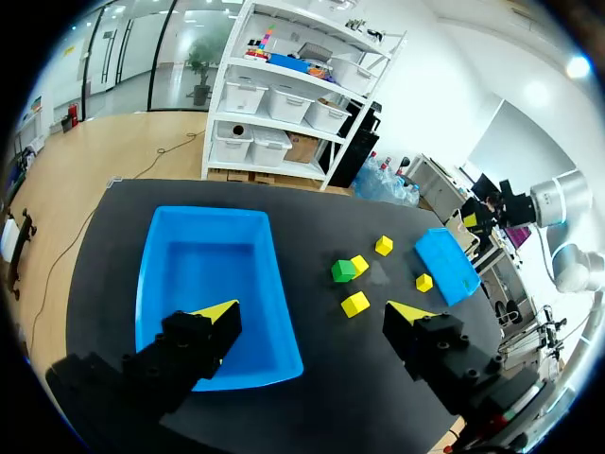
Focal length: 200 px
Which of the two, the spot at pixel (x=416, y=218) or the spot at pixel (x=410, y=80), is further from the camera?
spot at pixel (x=410, y=80)
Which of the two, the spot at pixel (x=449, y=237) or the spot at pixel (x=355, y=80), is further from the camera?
spot at pixel (x=355, y=80)
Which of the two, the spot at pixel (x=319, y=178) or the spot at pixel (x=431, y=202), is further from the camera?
spot at pixel (x=431, y=202)
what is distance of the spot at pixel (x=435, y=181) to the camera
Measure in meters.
2.63
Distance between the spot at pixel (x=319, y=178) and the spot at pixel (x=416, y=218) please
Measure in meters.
1.25
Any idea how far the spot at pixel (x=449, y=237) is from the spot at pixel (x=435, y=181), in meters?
2.66
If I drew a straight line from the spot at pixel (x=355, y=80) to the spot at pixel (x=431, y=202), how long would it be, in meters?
2.34
